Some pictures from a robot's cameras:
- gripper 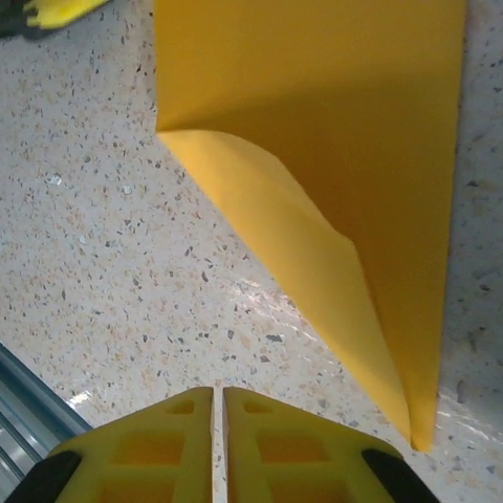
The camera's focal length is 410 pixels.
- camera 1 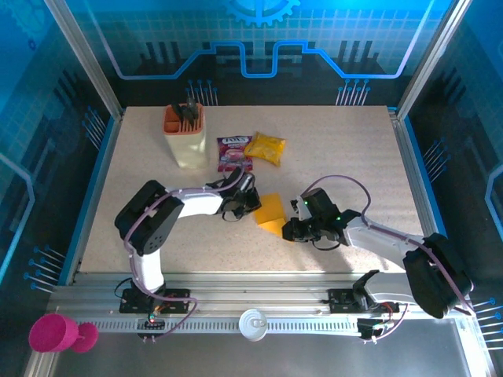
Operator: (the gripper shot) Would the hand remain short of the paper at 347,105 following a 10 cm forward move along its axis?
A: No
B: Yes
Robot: A
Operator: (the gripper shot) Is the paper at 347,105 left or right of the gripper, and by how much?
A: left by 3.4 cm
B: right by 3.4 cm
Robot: B
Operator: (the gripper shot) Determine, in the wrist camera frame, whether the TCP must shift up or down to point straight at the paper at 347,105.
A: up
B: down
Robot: A
